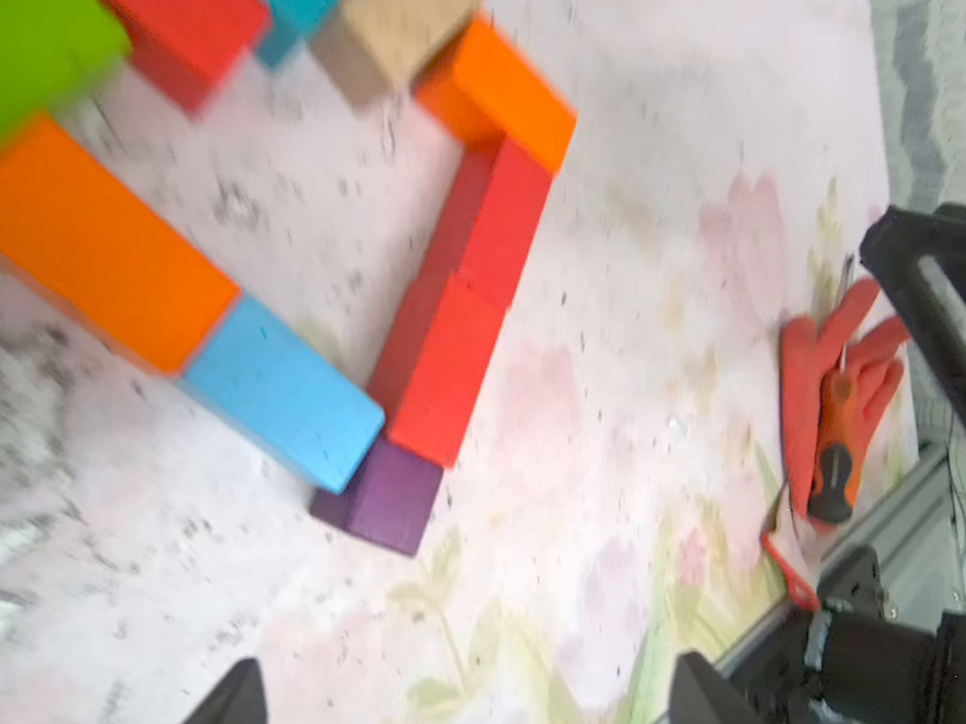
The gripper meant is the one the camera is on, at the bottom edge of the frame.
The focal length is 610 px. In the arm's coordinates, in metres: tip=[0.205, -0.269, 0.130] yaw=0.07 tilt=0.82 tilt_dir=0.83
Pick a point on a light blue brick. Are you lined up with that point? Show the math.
Light blue brick: at (284, 399)
Spot straight below the gripper: (226, 538)
Error right in the image ≈ 0.008 m
Error up in the image ≈ 0.042 m
Image right, in the arm's axes = (cos(yaw), sin(yaw)) = (cos(0.07), sin(0.07)) = (0.998, 0.070)
Image up, in the arm's axes = (-sin(yaw), cos(yaw)) = (-0.070, 0.998)
Move = error right * image right + error up * image up = 0.008 * (0.998, 0.070) + 0.042 * (-0.070, 0.998) = (0.005, 0.042) m
Goal = tip + move = (0.205, -0.269) + (0.005, 0.042) = (0.210, -0.227) m
Distance to move = sqrt(0.005^2 + 0.042^2) = 0.042 m
Lined up (within 0.02 m)? 0.042 >= 0.02, so no
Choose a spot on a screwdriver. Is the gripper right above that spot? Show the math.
Screwdriver: at (836, 458)
Spot straight below the gripper: (226, 538)
Error right in the image ≈ 0.385 m
Error up in the image ≈ -0.001 m
Image right, in the arm's axes = (cos(yaw), sin(yaw)) = (cos(0.07), sin(0.07)) = (0.998, 0.070)
Image up, in the arm's axes = (-sin(yaw), cos(yaw)) = (-0.070, 0.998)
Move = error right * image right + error up * image up = 0.385 * (0.998, 0.070) + (-0.001) * (-0.070, 0.998) = (0.384, 0.026) m
Goal = tip + move = (0.205, -0.269) + (0.384, 0.026) = (0.589, -0.243) m
Distance to move = sqrt(0.384^2 + 0.026^2) = 0.385 m
Lined up (within 0.02 m)? 0.385 >= 0.02, so no
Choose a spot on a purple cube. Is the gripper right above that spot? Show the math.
Purple cube: at (384, 494)
Spot straight below the gripper: (226, 538)
Error right in the image ≈ 0.041 m
Error up in the image ≈ 0.012 m
Image right, in the arm's axes = (cos(yaw), sin(yaw)) = (cos(0.07), sin(0.07)) = (0.998, 0.070)
Image up, in the arm's axes = (-sin(yaw), cos(yaw)) = (-0.070, 0.998)
Move = error right * image right + error up * image up = 0.041 * (0.998, 0.070) + 0.012 * (-0.070, 0.998) = (0.040, 0.015) m
Goal = tip + move = (0.205, -0.269) + (0.040, 0.015) = (0.245, -0.254) m
Distance to move = sqrt(0.040^2 + 0.015^2) = 0.043 m
Lined up (within 0.02 m)? 0.043 >= 0.02, so no
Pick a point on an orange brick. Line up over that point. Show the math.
Orange brick: at (94, 241)
Spot straight below the gripper: (226, 538)
Error right in the image ≈ -0.042 m
Error up in the image ≈ 0.079 m
Image right, in the arm's axes = (cos(yaw), sin(yaw)) = (cos(0.07), sin(0.07)) = (0.998, 0.070)
Image up, in the arm's axes = (-sin(yaw), cos(yaw)) = (-0.070, 0.998)
Move = error right * image right + error up * image up = -0.042 * (0.998, 0.070) + 0.079 * (-0.070, 0.998) = (-0.047, 0.076) m
Goal = tip + move = (0.205, -0.269) + (-0.047, 0.076) = (0.158, -0.193) m
Distance to move = sqrt((-0.047)^2 + 0.076^2) = 0.089 m
Lined up to begin with (within 0.02 m)? 0.089 >= 0.02, so no
